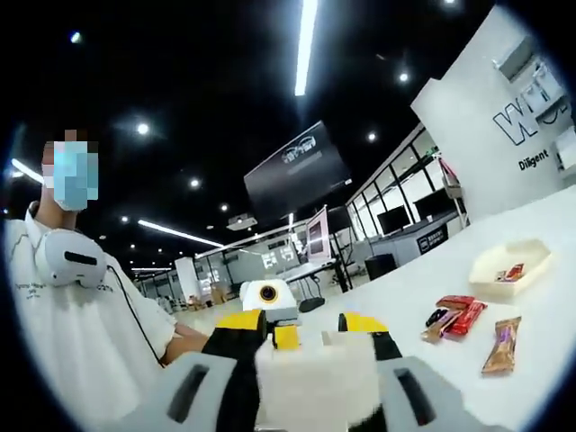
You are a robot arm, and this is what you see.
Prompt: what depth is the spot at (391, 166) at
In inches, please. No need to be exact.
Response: 157 inches

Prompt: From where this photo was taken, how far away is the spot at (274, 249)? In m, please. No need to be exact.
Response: 4.76 metres

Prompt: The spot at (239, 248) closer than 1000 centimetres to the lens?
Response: Yes

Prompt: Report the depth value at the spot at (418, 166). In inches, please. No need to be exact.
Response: 124 inches

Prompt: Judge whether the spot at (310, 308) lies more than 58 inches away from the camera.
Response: No

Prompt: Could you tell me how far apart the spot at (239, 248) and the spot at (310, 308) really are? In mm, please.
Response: 4541 millimetres

